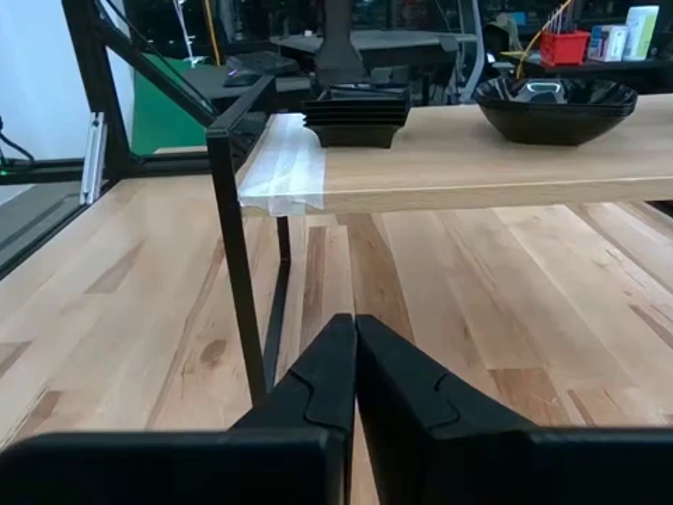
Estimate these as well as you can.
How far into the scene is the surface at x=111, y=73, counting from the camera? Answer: 660 mm, roughly.
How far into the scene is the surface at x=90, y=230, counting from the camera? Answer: 559 mm, roughly.
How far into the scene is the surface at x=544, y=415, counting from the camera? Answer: 286 mm, roughly.
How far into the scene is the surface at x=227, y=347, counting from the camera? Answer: 353 mm, roughly.
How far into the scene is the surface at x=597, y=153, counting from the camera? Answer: 256 mm, roughly.
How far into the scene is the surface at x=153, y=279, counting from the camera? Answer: 447 mm, roughly.
